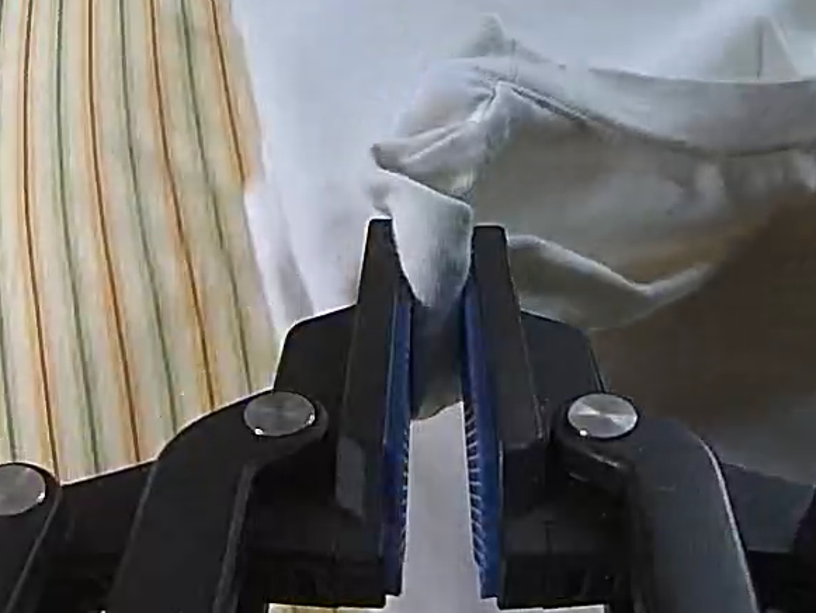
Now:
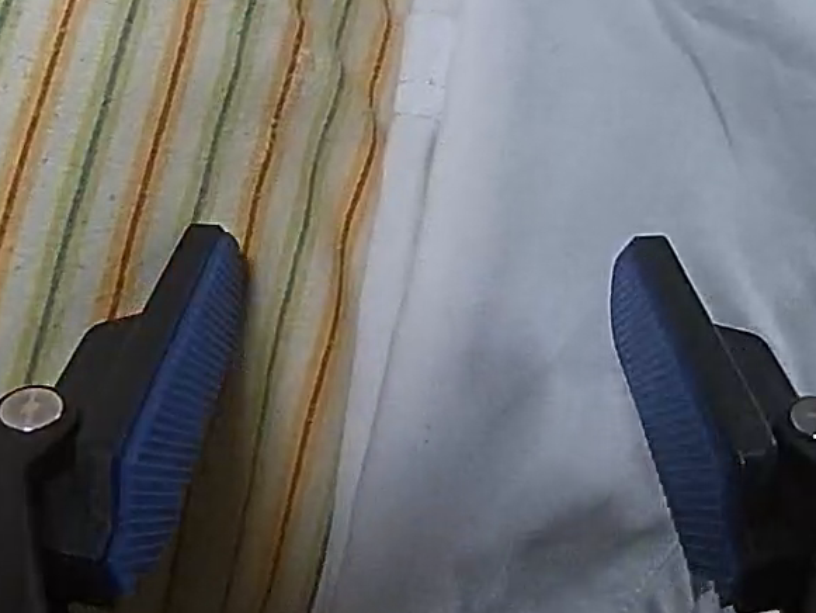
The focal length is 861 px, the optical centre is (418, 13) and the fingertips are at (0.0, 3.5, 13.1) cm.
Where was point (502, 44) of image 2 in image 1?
[309, 179]
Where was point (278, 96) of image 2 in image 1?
[193, 303]
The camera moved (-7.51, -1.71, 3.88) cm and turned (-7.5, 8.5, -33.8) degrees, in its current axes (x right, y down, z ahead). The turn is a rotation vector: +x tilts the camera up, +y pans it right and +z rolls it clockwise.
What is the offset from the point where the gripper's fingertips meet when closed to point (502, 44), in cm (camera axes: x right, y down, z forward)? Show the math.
In image 1: (309, 179)
Lens distortion: small
Corrected for the turn = (309, 179) rotated by (7.5, -8.5, 33.8) degrees = (141, -53)
Parallax in x = 141 - 502 = -361 px
Pixels from centre = 141 - 418 = -277 px
Depth = (focal length * move right - pixels from centre * move ahead) / parallax = (861 * (-7.51) - (-277) * 3.88) / (-361) = (-6466.11 - (-1074.76)) / (-361) = -5391.35 / (-361) = 14.9 cm
Right of the camera = (x - centre x) * depth / focal length = (502 - 418) * 14.9 / 861 = 1.5 cm
Down from the camera = (y - centre y) * depth / focal length = (44 - 13) * 14.9 / 861 = 0.5 cm
From the fingertips = (right, down, depth) - fingertips = (1.5, 0.5, 14.9) - (0.0, 3.5, 13.1) = (1.5, -3.0, 1.8) cm
Would closing now pinch that exact spot? no
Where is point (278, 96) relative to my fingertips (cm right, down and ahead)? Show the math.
In image 1: (193, 303)
Lens distortion: too large to triangulate
Depth by eye ≈ 13.9 cm
Right of the camera = (x - centre x) * depth / focal length = (278 - 418) * 13.9 / 861 = -2.3 cm
Down from the camera = (y - centre y) * depth / focal length = (96 - 13) * 13.9 / 861 = 1.3 cm
From the fingertips = (right, down, depth) - fingertips = (-2.3, 1.3, 13.9) - (0.0, 3.5, 13.1) = (-2.3, -2.2, 0.8) cm
Would closing now pinch that exact spot? no
